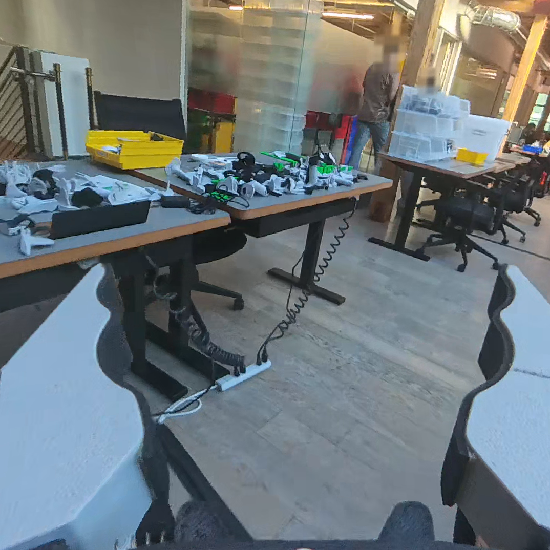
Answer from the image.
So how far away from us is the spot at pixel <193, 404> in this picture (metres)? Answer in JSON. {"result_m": 1.609}
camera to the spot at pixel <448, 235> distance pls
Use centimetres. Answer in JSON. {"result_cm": 360.8}
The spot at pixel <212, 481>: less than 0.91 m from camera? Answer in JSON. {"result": false}
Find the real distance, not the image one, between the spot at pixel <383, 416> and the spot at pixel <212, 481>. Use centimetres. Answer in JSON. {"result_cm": 73.6}
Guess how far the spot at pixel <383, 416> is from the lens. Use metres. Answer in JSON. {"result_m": 1.651}
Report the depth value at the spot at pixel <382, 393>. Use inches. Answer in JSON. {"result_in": 70.2}
